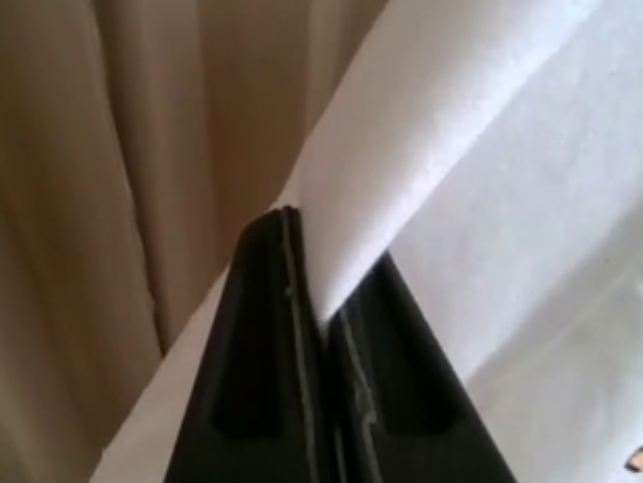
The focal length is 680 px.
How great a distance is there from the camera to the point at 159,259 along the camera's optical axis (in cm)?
79.5

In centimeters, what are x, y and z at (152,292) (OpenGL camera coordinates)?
(-21.0, -6.3, -82.9)

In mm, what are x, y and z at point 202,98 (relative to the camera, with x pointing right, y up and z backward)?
(-127, 152, -721)

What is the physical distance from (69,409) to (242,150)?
511mm

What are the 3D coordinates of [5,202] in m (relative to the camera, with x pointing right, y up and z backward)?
(-0.336, 0.041, -0.695)

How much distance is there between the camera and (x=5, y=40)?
549 mm

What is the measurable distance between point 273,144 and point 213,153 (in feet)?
0.23

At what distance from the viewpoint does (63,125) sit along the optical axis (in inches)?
24.20

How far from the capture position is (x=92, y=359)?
94.2 centimetres

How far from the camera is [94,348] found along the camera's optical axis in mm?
922

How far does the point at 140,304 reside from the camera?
840 millimetres

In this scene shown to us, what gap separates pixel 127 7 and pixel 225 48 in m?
0.14

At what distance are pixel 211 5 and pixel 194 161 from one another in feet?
0.60

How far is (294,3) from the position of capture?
0.66m

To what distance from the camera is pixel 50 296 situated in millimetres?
828

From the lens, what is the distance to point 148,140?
661 mm

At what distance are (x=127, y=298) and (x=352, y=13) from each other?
0.42 m
